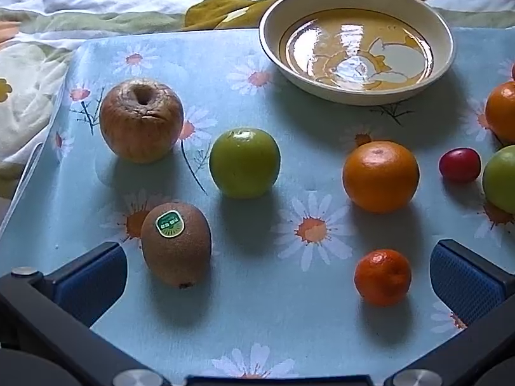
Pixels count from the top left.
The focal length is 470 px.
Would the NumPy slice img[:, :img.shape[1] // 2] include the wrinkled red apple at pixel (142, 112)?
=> yes
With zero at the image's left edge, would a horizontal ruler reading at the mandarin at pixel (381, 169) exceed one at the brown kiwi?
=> yes
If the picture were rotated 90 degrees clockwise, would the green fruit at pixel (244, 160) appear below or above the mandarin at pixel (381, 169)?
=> above
